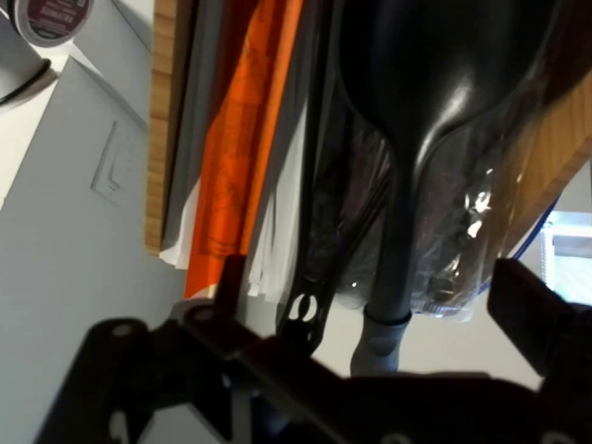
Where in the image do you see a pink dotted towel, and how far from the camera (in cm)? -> I can't spot any pink dotted towel.
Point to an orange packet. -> 239,161
